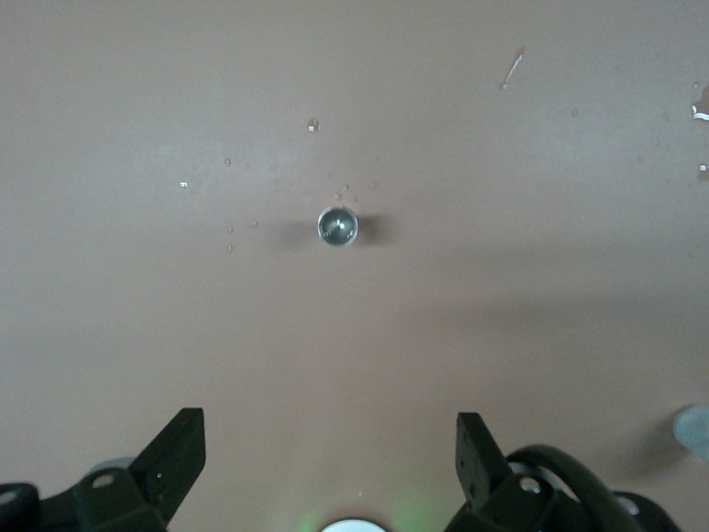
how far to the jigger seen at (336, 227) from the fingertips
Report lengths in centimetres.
about 38.6cm
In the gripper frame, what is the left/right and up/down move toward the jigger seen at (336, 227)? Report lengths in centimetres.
1.7cm to the left, 8.3cm up
